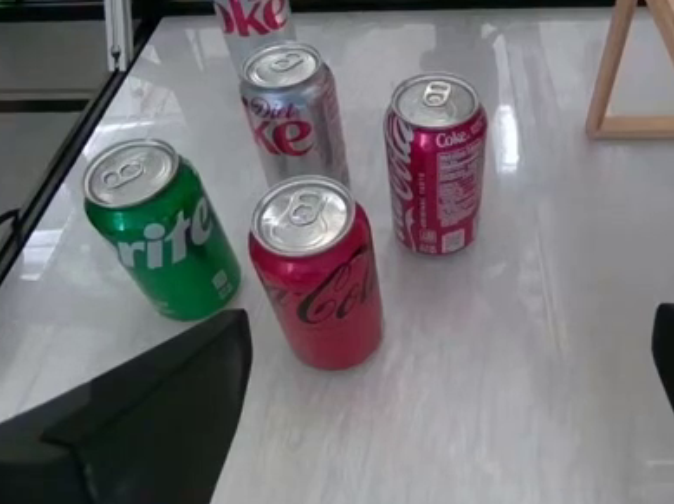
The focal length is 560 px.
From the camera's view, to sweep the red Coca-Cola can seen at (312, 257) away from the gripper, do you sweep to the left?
yes
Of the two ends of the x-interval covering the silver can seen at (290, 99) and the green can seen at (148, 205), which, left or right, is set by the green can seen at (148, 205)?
left
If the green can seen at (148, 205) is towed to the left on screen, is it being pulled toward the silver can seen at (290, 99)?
no
